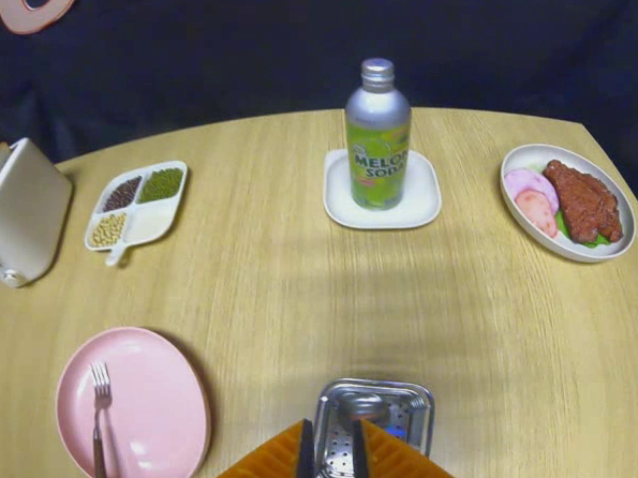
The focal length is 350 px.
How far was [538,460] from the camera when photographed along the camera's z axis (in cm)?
21.1

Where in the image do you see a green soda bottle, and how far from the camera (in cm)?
(377, 138), 30.5 cm

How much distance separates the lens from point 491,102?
1.868 feet

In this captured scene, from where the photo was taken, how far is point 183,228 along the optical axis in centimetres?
44.7

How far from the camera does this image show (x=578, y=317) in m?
0.292

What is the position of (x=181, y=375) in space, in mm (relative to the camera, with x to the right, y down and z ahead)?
(-140, 152, 308)

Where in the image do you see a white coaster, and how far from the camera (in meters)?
(417, 202), 0.412 meters

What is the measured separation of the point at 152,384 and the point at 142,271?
171 mm

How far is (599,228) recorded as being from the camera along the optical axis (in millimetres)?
320

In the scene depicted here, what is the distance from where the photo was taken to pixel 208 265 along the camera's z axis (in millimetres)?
404

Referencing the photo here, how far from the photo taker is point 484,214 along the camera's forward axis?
0.391 metres

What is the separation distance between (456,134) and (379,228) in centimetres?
23.5

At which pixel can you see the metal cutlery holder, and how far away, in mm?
(401,409), 241 mm

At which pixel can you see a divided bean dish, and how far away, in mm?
(141,203), 473 mm

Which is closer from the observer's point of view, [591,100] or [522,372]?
[522,372]

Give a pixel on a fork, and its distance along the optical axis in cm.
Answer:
[100, 433], 26.0 cm

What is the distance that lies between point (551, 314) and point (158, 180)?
1.848ft

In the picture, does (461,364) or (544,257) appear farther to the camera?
(544,257)

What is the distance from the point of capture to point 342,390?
25.2 cm

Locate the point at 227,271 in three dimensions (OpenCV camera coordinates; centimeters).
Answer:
(-10.5, 4.1, 39.4)

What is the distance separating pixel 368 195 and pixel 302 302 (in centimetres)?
15.3

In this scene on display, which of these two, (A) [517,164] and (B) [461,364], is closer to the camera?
(B) [461,364]

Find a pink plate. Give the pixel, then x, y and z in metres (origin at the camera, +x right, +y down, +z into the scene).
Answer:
(153, 409), at (-0.174, 0.193, 0.291)
